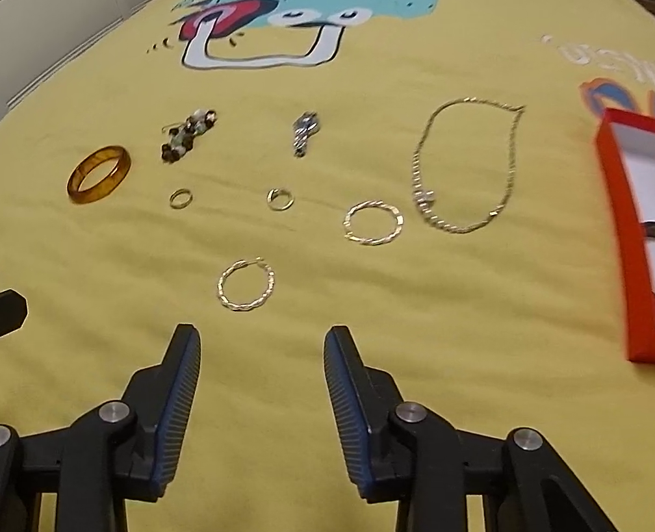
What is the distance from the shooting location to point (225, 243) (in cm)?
28.1

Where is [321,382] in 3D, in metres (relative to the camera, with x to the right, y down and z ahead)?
(-0.002, 0.063, 0.211)

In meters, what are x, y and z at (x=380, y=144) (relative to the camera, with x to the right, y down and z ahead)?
(0.045, -0.098, 0.318)

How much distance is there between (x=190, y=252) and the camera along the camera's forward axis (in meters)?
0.282

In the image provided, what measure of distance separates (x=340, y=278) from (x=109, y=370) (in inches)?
6.38

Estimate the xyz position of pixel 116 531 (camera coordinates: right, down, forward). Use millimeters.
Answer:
(-30, 43, 46)

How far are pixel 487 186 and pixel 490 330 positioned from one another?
0.114 metres

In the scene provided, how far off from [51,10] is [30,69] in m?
0.222

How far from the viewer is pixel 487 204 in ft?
0.873

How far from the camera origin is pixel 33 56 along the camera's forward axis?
0.851 m

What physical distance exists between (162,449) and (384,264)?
200 millimetres

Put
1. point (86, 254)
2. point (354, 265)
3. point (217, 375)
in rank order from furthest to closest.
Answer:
point (86, 254)
point (354, 265)
point (217, 375)

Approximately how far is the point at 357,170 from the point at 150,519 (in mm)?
278

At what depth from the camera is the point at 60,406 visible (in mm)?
214

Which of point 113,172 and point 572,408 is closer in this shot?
point 572,408

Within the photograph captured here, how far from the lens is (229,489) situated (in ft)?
0.585

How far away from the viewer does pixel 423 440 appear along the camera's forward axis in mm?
73

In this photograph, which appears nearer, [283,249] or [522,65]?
[283,249]

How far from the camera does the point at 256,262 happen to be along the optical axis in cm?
26.8

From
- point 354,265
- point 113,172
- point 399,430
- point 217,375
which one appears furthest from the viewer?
point 113,172

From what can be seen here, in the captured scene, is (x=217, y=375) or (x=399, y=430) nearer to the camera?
(x=399, y=430)

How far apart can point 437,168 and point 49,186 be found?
0.402m

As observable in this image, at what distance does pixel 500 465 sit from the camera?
0.230 ft
